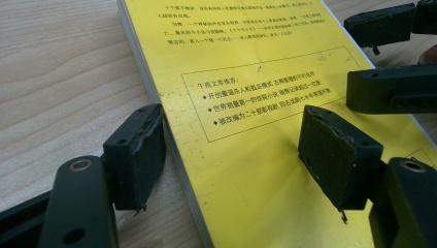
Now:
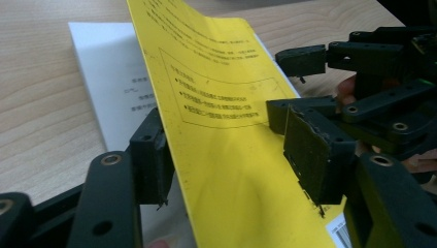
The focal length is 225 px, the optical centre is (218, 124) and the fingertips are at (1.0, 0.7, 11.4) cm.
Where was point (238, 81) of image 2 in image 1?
[303, 52]
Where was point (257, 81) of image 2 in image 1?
[327, 49]
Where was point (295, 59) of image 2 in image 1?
[370, 25]
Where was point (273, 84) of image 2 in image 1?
[349, 52]
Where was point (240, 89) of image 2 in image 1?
[306, 62]
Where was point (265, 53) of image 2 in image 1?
[332, 17]
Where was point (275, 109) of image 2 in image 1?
[362, 80]
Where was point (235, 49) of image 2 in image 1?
[298, 13]
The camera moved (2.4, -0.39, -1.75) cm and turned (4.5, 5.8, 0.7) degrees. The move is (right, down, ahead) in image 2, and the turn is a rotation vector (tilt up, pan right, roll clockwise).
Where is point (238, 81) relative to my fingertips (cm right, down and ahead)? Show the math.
Same point in image 1: (303, 52)
Lens distortion: small
Without the rotation = (303, 52) rotated by (-4.5, -5.8, -0.7) degrees = (276, 72)
Shift in x = 276 − 238 = 38 px
Pixels from centre = 276 − 218 = 58 px
Depth = (focal length × move right − pixels from centre × move ahead) ÷ shift = (225 × 2.4 − 58 × (-1.75)) ÷ 38 = (540 − (-101.5)) ÷ 38 = 641.5 ÷ 38 = 16.9 cm
Right of the camera = (x − centre x) × depth ÷ focal length = (238 − 218) × 16.9 ÷ 225 = 1.5 cm
Down from the camera = (y − centre y) × depth ÷ focal length = (81 − 124) × 16.9 ÷ 225 = -3.2 cm
Offset = (right, down, depth) − fingertips = (1.5, -3.2, 16.9) − (1.0, 0.7, 11.4) = (0.5, -3.9, 5.5) cm
Between the fingers? no
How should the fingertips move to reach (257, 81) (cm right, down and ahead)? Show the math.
Same point in image 1: (327, 49)
Lens distortion: small
Without the rotation = (327, 49) rotated by (-4.5, -5.8, -0.7) degrees = (297, 70)
Shift in x = 297 − 257 = 40 px
Pixels from centre = 297 − 218 = 79 px
Depth = (focal length × move right − pixels from centre × move ahead) ÷ shift = (225 × 2.4 − 79 × (-1.75)) ÷ 40 = (540 − (-138.25)) ÷ 40 = 678.25 ÷ 40 = 17.0 cm
Right of the camera = (x − centre x) × depth ÷ focal length = (257 − 218) × 17.0 ÷ 225 = 2.9 cm
Down from the camera = (y − centre y) × depth ÷ focal length = (81 − 124) × 17.0 ÷ 225 = -3.2 cm
Offset = (right, down, depth) − fingertips = (2.9, -3.2, 17.0) − (1.0, 0.7, 11.4) = (1.9, -3.9, 5.6) cm
Between the fingers? no
